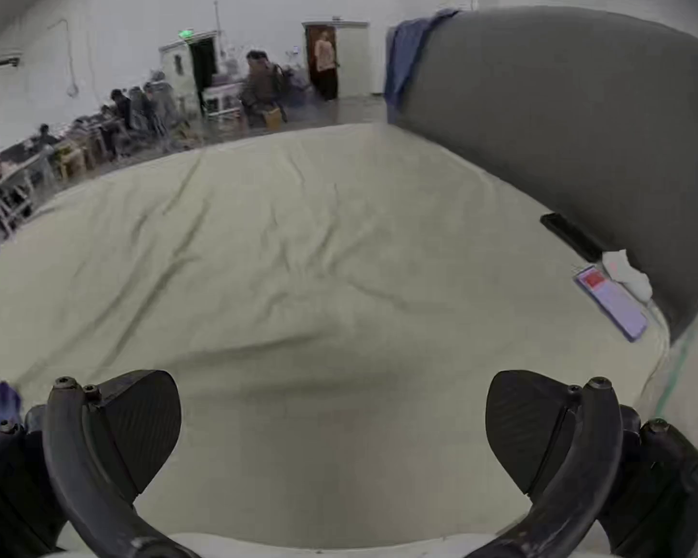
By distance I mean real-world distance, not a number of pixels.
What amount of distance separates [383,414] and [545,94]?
0.710 meters

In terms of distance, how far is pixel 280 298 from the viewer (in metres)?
0.378

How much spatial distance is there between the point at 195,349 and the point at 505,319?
410mm

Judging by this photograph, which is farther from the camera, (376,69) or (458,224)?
(376,69)

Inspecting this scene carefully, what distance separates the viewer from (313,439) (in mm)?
239

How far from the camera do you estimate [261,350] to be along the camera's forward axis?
315 mm

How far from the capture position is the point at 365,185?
653 mm

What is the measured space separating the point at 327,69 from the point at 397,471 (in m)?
7.436

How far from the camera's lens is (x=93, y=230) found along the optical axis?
1.765 ft

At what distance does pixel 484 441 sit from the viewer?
226 mm

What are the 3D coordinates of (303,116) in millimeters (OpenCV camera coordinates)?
(-810, -2929, 4294)

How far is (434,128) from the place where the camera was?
35.00 inches

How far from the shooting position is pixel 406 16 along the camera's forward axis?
15.566ft

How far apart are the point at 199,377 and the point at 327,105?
6309 millimetres

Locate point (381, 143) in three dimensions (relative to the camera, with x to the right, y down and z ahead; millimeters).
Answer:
(126, -503, 935)

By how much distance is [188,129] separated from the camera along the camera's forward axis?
307.2 centimetres

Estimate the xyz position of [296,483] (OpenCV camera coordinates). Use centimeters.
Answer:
(-4.4, 18.9, 20.5)

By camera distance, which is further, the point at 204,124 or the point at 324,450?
the point at 204,124

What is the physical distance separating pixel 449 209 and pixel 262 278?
41.1 centimetres

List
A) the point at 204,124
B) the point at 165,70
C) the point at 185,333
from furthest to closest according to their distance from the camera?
1. the point at 165,70
2. the point at 204,124
3. the point at 185,333

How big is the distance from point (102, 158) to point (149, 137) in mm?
1043

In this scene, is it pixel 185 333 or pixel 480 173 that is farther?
pixel 480 173

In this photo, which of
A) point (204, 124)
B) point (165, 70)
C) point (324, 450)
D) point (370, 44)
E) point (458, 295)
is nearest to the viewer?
point (324, 450)
